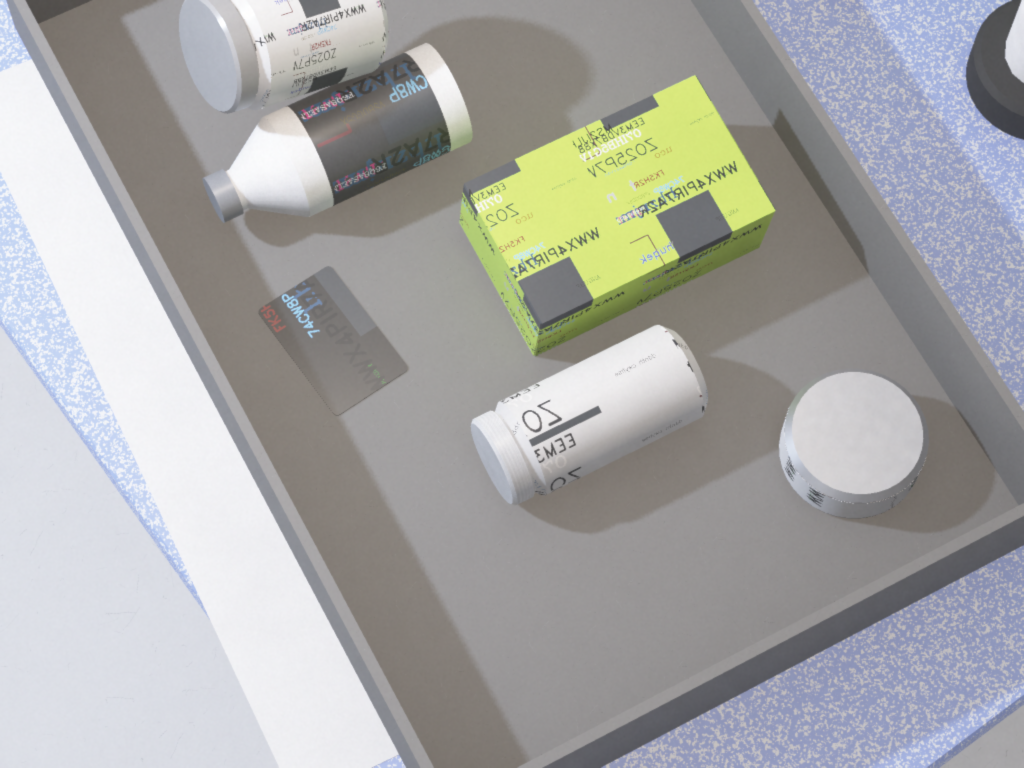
(1) What depth does the camera see the bottle at pixel (346, 139) at?
(A) 1.5 m
(B) 4.6 m
(C) 2.6 m
Solution: A
(2) Let me know the depth of the jar at pixel (278, 47).
(A) 0.7 m
(B) 1.5 m
Solution: B
(3) Need depth of the box at pixel (615, 215) from the camera.
(A) 2.1 m
(B) 1.5 m
(C) 3.0 m
(D) 4.2 m
Solution: B
(4) Camera-to-card at pixel (333, 340) range?
(A) 2.2 m
(B) 1.1 m
(C) 1.5 m
(D) 3.1 m
Solution: C
(5) The spot at (443, 719) — depth?
(A) 1.4 m
(B) 2.2 m
Solution: A
(6) In this picture, how far from the camera is the spot at (802, 312)?
(A) 2.7 m
(B) 1.5 m
(C) 4.9 m
(D) 8.7 m
Solution: B
